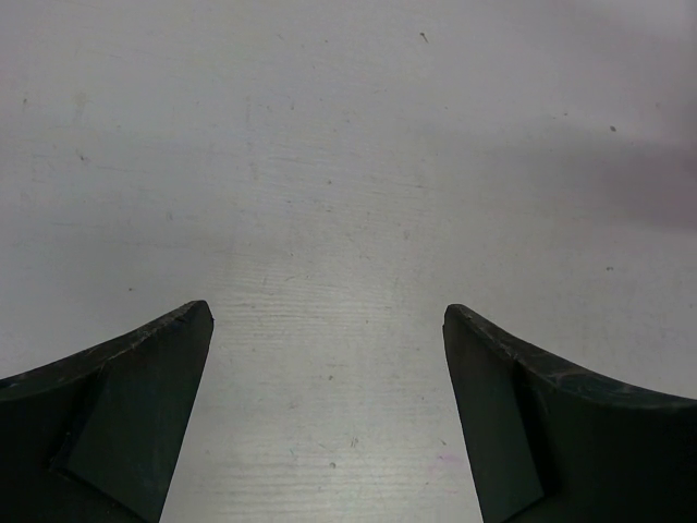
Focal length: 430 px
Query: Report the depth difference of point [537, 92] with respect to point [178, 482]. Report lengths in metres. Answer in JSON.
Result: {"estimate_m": 0.138}
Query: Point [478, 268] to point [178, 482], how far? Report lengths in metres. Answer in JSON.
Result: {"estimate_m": 0.254}
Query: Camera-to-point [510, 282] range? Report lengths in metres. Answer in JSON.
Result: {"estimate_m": 0.340}
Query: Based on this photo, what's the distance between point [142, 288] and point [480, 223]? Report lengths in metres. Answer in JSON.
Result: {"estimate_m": 0.253}
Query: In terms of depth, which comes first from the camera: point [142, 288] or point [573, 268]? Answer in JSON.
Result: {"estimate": "point [142, 288]"}
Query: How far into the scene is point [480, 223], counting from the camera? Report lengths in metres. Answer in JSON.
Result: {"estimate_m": 0.343}
